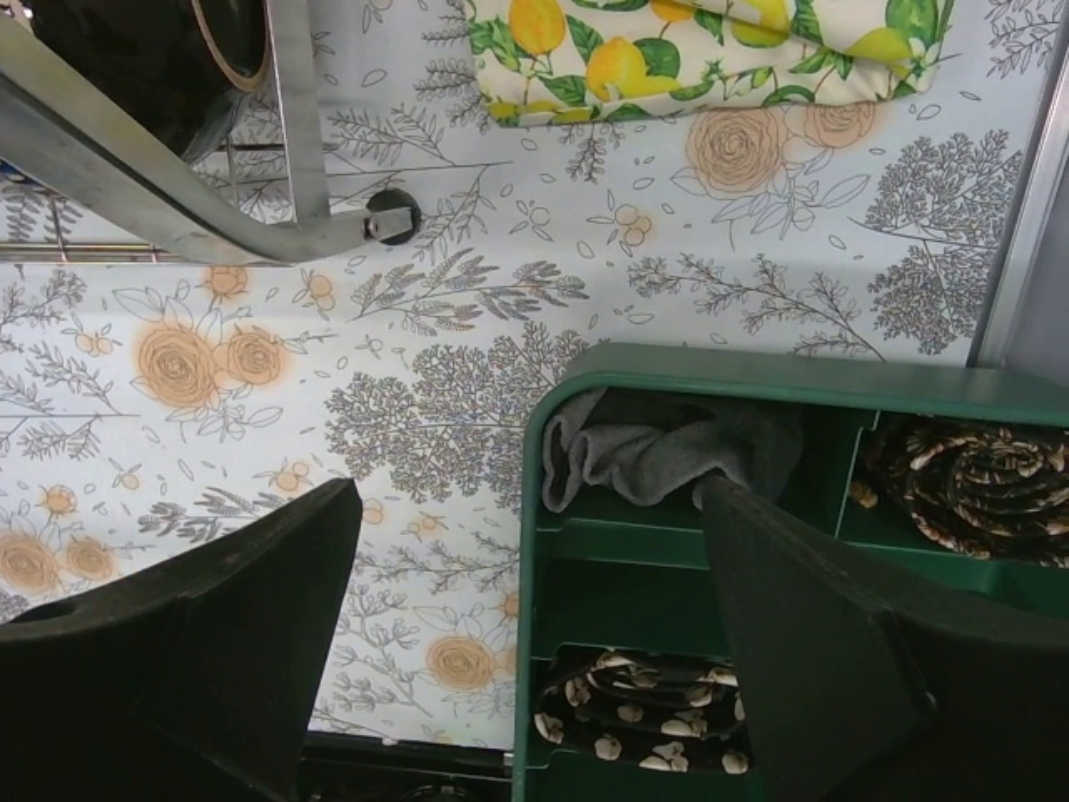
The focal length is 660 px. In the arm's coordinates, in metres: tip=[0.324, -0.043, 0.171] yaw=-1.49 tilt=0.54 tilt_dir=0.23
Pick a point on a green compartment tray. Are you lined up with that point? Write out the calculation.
Green compartment tray: at (613, 572)
Going straight down, the gripper lands at: (552, 390)
Gap right in the picture ≈ 0.026 m
Gap up in the picture ≈ -0.117 m
Picture right, in the arm's axes = (cos(yaw), sin(yaw)) = (cos(-1.49), sin(-1.49)) = (0.081, -0.997)
Picture up, in the arm's axes = (-sin(yaw), cos(yaw)) = (0.997, 0.081)
Move = gap right × picture right + gap up × picture up = 0.026 × (0.081, -0.997) + (-0.117) × (0.997, 0.081) = (-0.115, -0.035) m
New position = tip + move = (0.324, -0.043) + (-0.115, -0.035) = (0.209, -0.078) m
Length of the move = √((-0.115)² + (-0.035)²) = 0.120 m
Lined up (within 0.02 m)? 0.120 ≥ 0.02, so no
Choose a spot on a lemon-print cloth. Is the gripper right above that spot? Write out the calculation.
Lemon-print cloth: at (555, 59)
Going straight down, the gripper lands at: (552, 390)
Gap right in the picture ≈ -0.003 m
Gap up in the picture ≈ 0.109 m
Picture right, in the arm's axes = (cos(yaw), sin(yaw)) = (cos(-1.49), sin(-1.49)) = (0.081, -0.997)
Picture up, in the arm's axes = (-sin(yaw), cos(yaw)) = (0.997, 0.081)
Move = gap right × picture right + gap up × picture up = -0.003 × (0.081, -0.997) + 0.109 × (0.997, 0.081) = (0.108, 0.012) m
New position = tip + move = (0.324, -0.043) + (0.108, 0.012) = (0.432, -0.031) m
Length of the move = √(0.108² + 0.012²) = 0.109 m
Lined up (within 0.02 m)? 0.109 ≥ 0.02, so no
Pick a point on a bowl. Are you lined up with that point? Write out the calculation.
Bowl: at (179, 62)
Going straight down, the gripper lands at: (552, 390)
Gap right in the picture ≈ -0.101 m
Gap up in the picture ≈ 0.098 m
Picture right, in the arm's axes = (cos(yaw), sin(yaw)) = (cos(-1.49), sin(-1.49)) = (0.081, -0.997)
Picture up, in the arm's axes = (-sin(yaw), cos(yaw)) = (0.997, 0.081)
Move = gap right × picture right + gap up × picture up = -0.101 × (0.081, -0.997) + 0.098 × (0.997, 0.081) = (0.090, 0.109) m
New position = tip + move = (0.324, -0.043) + (0.090, 0.109) = (0.414, 0.066) m
Length of the move = √(0.090² + 0.109²) = 0.141 m
Lined up (within 0.02 m)? 0.141 ≥ 0.02, so no
